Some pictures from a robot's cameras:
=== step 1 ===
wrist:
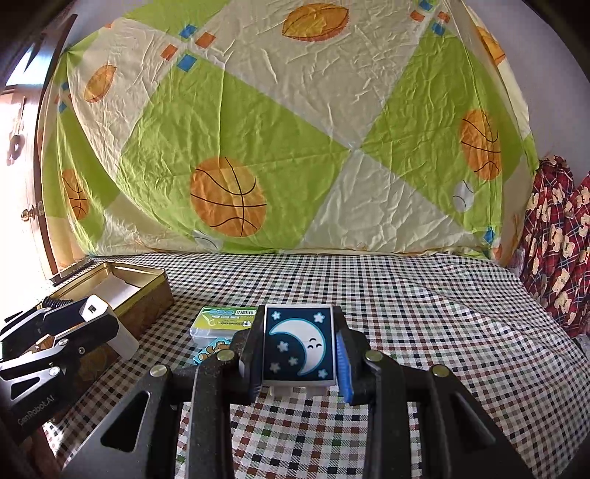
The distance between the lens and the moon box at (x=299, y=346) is 0.09 m.
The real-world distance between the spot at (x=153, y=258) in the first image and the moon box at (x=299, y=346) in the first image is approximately 0.51 m.
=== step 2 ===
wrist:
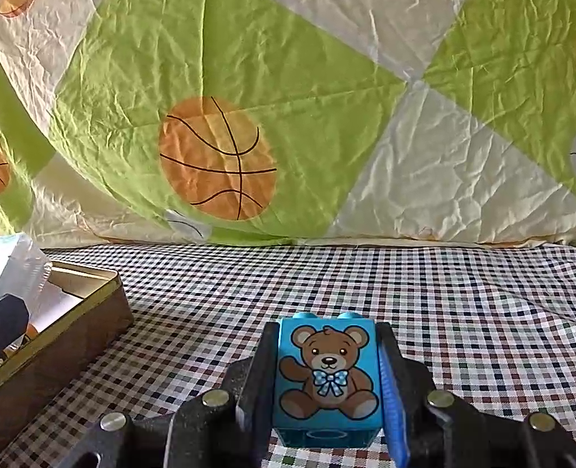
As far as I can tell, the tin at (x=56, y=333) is 0.22 m from the camera.
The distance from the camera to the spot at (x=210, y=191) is 0.42 m.
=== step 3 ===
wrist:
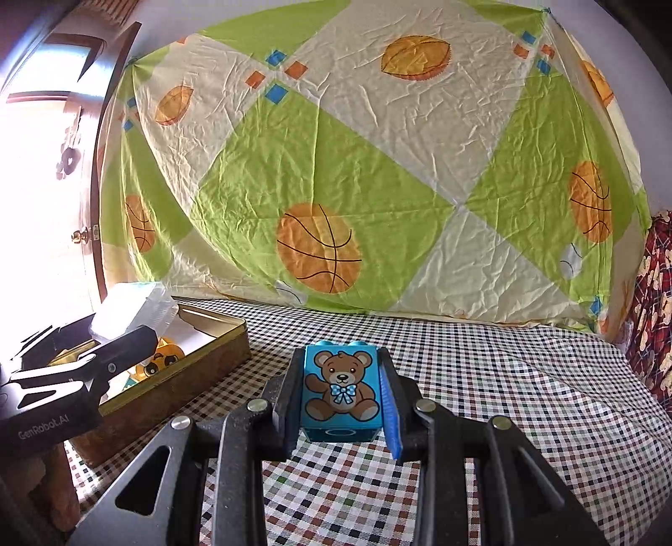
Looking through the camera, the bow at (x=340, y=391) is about 0.10 m away.
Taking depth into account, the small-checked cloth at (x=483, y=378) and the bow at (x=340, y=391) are 0.27 m apart.
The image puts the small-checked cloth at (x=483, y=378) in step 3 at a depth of 0.27 m.
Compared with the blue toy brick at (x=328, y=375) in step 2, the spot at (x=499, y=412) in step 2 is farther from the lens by 0.07 m.
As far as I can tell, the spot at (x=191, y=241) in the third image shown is 0.52 m from the camera.
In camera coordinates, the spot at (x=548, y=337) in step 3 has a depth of 0.33 m.
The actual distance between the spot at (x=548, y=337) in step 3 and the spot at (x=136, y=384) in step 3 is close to 0.57 m.
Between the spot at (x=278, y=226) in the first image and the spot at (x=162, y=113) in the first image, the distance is 0.35 m.
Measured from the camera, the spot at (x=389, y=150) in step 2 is 0.37 m away.
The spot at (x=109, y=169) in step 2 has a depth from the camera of 0.45 m.
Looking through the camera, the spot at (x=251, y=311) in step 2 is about 0.33 m away.
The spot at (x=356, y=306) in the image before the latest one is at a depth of 0.32 m.
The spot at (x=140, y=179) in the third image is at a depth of 0.49 m.
